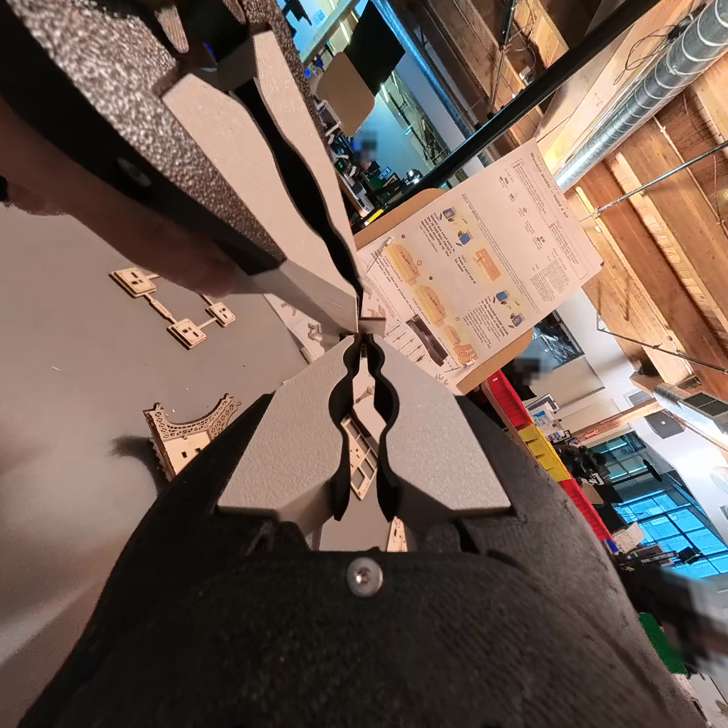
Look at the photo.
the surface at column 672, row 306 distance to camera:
456.5 cm.
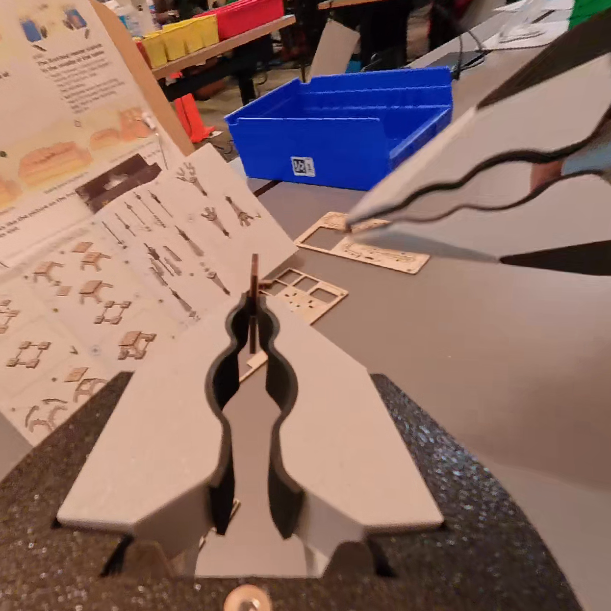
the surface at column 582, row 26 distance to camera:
16.1 cm.
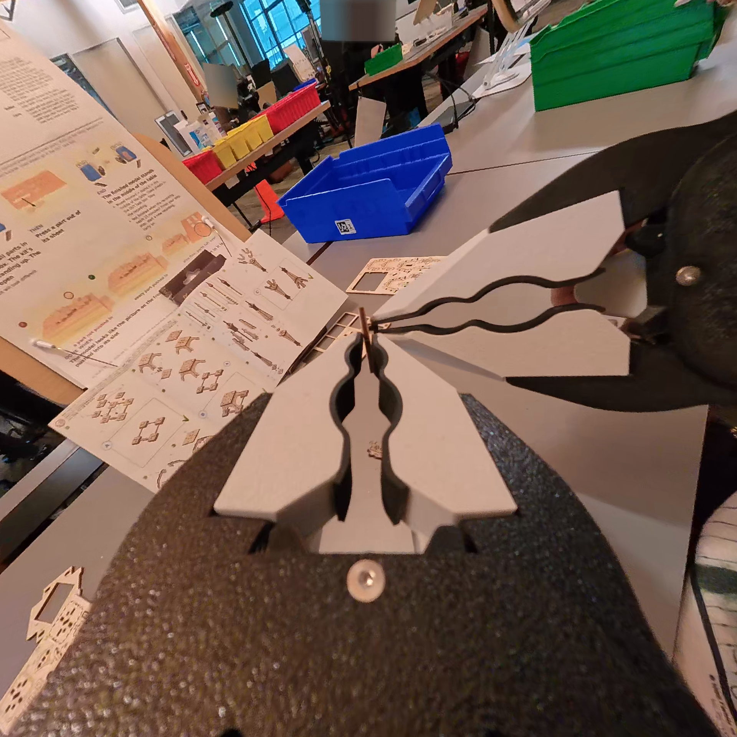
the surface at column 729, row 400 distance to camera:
10.1 cm.
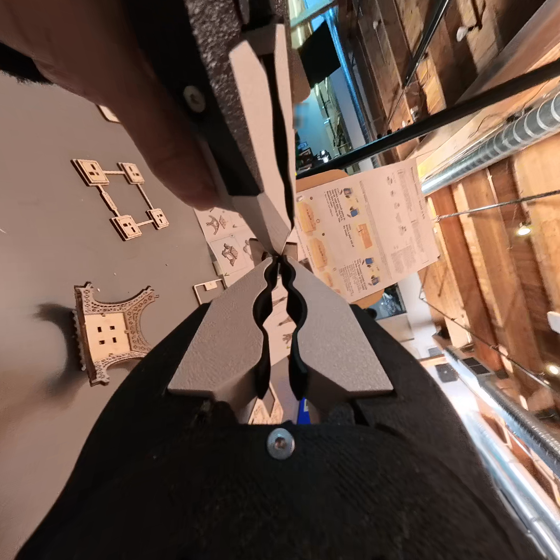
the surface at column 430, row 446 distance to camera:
5.3 cm.
